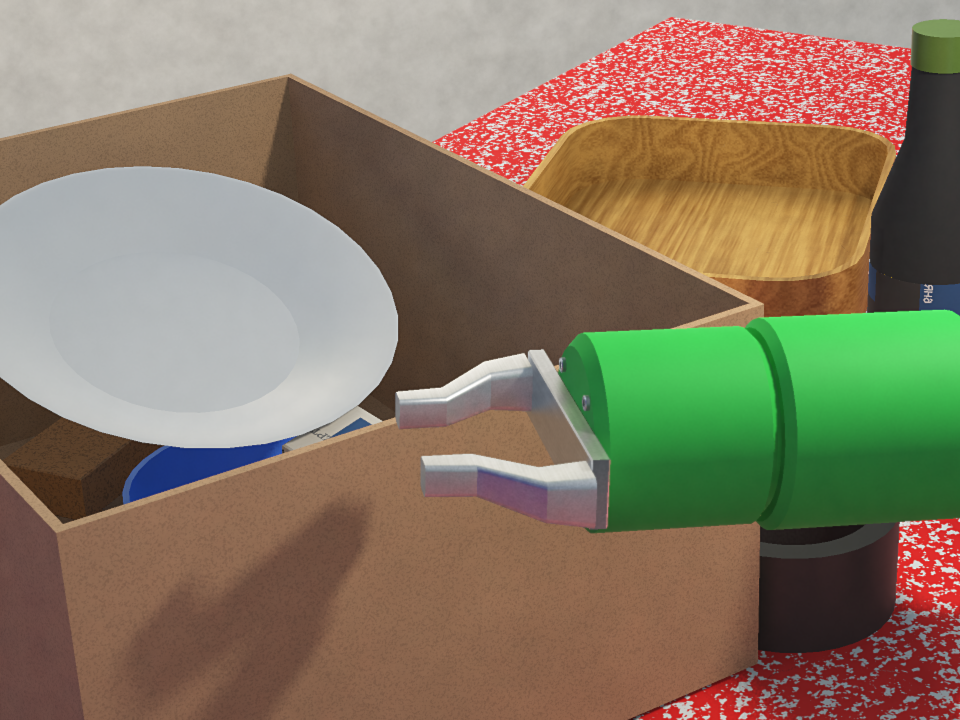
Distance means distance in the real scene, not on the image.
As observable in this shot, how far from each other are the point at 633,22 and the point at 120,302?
118.32 inches

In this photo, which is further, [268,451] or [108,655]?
[268,451]

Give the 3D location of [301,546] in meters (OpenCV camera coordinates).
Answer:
(-0.064, 0.066, 0.727)

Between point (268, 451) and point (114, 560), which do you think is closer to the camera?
point (114, 560)

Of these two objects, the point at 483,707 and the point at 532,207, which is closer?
the point at 483,707

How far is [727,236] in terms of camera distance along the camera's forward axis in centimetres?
133.0

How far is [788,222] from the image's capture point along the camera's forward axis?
4.422ft

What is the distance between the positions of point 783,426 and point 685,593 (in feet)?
0.701

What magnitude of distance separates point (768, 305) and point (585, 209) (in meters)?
0.257

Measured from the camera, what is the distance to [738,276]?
45.51 inches

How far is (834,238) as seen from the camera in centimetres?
131.9

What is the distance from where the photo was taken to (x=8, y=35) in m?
3.558

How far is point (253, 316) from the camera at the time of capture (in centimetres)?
97.0

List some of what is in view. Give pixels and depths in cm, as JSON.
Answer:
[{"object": "plate", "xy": [187, 308], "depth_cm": 96.4}]

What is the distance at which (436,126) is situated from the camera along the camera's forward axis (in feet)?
12.601

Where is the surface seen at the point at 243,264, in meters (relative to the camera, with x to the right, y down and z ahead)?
(-0.115, -0.047, 0.996)

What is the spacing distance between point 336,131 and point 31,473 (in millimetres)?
240

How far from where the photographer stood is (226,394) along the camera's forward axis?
0.923 m
